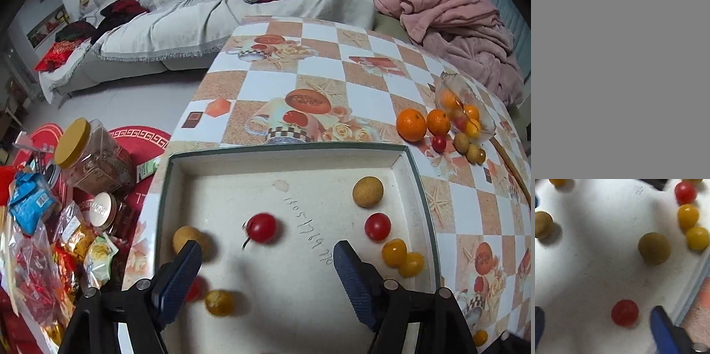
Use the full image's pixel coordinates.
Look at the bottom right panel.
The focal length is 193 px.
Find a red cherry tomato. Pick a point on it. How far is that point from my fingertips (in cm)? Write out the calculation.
Where the fingertips would meet: at (598, 313), depth ≈ 12.9 cm
Red cherry tomato: at (625, 312), depth ≈ 14.1 cm
Ahead = object depth − fingertip depth = 14.1 − 12.9 = 1.2 cm
Right of the fingertips ≈ 2.1 cm
Down from the fingertips ≈ 0.3 cm
Total distance = √(ahead² + right² + down²) = √(1.2² + 2.1² + 0.3²) = 2.4 cm
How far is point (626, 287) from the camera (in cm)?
16.0
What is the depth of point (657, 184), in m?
0.09
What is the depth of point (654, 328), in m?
0.11
